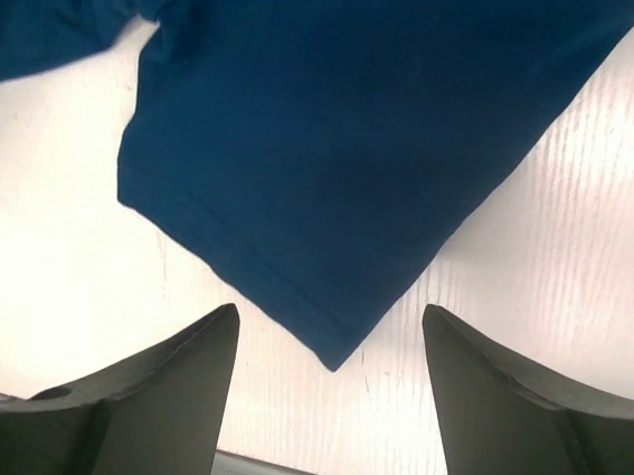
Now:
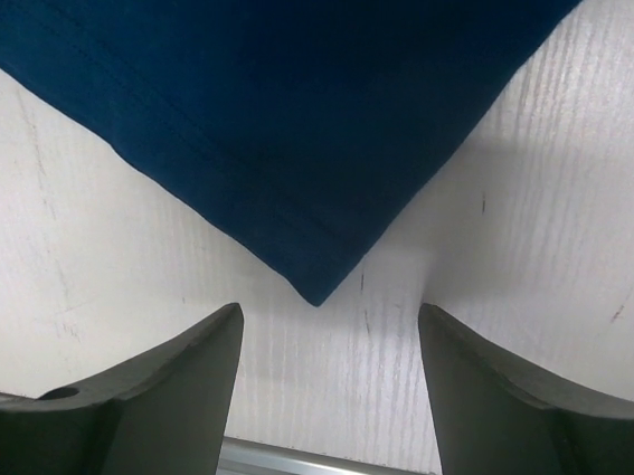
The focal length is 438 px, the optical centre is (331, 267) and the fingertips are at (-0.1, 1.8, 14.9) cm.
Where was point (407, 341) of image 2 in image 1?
[393, 398]
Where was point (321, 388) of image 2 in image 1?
[337, 429]
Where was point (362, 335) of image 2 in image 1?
[364, 393]
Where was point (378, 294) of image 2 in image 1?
[373, 364]
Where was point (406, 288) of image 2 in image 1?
[392, 360]
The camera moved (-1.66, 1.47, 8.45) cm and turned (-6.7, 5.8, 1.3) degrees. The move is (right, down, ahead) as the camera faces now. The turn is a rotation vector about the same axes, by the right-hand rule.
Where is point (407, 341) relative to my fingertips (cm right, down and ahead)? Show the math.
Same point in image 1: (393, 398)
Lens distortion: small
Without the rotation = (393, 398) rotated by (6.7, -5.8, -1.3) degrees = (349, 342)
Parallax in x = 349 - 407 = -58 px
Pixels from centre = 349 - 331 = 18 px
Depth = (focal length * move right - pixels from centre * move ahead) / parallax = (438 * (-1.66) - 18 * 8.45) / (-58) = (-727.08 - 152.1) / (-58) = -879.18 / (-58) = 15.2 cm
Right of the camera = (x - centre x) * depth / focal length = (407 - 331) * 15.2 / 438 = 2.6 cm
Down from the camera = (y - centre y) * depth / focal length = (341 - 267) * 15.2 / 438 = 2.6 cm
From the fingertips = (right, down, depth) - fingertips = (2.6, 2.6, 15.2) - (-0.1, 1.8, 14.9) = (2.7, 0.8, 0.3) cm
Between the fingers? maybe
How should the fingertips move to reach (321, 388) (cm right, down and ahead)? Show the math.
Same point in image 1: (337, 429)
Lens distortion: small
Without the rotation = (337, 429) rotated by (6.7, -5.8, -1.3) degrees = (296, 374)
Parallax in x = 296 - 321 = -25 px
Pixels from centre = 296 - 331 = -35 px
Depth = (focal length * move right - pixels from centre * move ahead) / parallax = (438 * (-1.66) - (-35) * 8.45) / (-25) = (-727.08 - (-295.75)) / (-25) = -431.33 / (-25) = 17.3 cm
Right of the camera = (x - centre x) * depth / focal length = (321 - 331) * 17.3 / 438 = -0.4 cm
Down from the camera = (y - centre y) * depth / focal length = (388 - 267) * 17.3 / 438 = 4.8 cm
From the fingertips = (right, down, depth) - fingertips = (-0.4, 4.8, 17.3) - (-0.1, 1.8, 14.9) = (-0.3, 3.0, 2.4) cm
Between the fingers? no
